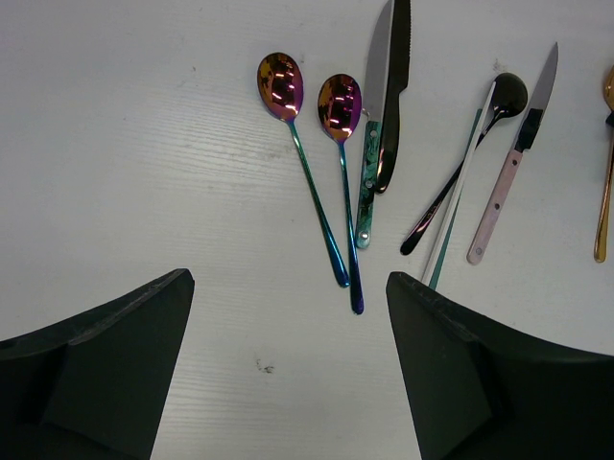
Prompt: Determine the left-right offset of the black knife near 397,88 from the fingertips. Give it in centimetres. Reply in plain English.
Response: The horizontal offset in the image from the tool tip to the black knife near 397,88 is 9.0 centimetres to the right.

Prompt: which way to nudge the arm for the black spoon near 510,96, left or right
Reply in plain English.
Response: To grasp the black spoon near 510,96, the jaws have to slide right.

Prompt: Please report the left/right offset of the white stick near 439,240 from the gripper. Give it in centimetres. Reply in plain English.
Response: I need to move sideways to line up with the white stick near 439,240, and the move is 12.9 centimetres to the right.

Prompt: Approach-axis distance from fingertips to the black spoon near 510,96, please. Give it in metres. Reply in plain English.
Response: Measured along the approach axis, the fingertips are short of the black spoon near 510,96 by 0.240 metres.

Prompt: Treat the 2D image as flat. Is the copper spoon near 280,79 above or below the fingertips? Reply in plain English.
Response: The copper spoon near 280,79 appears above the fingertips in the 2D image.

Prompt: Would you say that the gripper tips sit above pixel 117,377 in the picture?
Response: Yes.

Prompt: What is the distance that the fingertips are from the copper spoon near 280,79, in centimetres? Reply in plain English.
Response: Measured from the fingertips, the copper spoon near 280,79 is 21.4 centimetres away.

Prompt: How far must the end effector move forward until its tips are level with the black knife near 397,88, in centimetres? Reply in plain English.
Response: Along the gripper's pointing direction, the black knife near 397,88 lies ahead of the fingertips by 23.9 centimetres.

